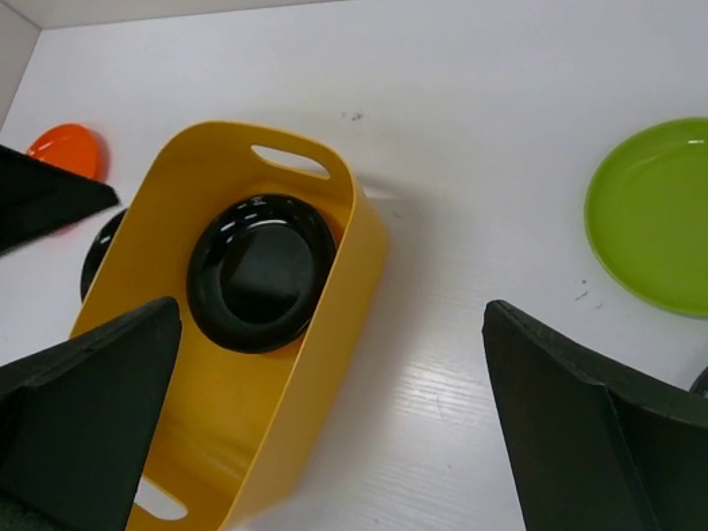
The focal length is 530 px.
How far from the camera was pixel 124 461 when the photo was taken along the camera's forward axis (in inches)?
4.56

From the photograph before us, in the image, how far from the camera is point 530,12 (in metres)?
0.488

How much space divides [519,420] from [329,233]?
0.359 m

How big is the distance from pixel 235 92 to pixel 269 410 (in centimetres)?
35.7

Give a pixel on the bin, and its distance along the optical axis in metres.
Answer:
(351, 273), 0.402 metres

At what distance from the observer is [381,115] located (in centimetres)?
52.0

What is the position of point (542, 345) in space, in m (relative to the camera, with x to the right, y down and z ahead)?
(0.037, 0.016, 0.106)

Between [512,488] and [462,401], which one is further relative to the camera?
[462,401]

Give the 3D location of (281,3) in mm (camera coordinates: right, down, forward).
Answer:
(-85, -308, 606)

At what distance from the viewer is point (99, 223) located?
63.0 centimetres

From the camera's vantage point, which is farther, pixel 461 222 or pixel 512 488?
pixel 461 222

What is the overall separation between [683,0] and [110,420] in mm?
530

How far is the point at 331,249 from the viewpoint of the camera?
0.458 m

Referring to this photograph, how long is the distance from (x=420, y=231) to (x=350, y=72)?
0.652 ft

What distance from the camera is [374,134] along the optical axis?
517 mm

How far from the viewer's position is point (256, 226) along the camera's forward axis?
1.678 ft

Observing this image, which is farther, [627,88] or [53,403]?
[627,88]

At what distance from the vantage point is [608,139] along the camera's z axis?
431 millimetres
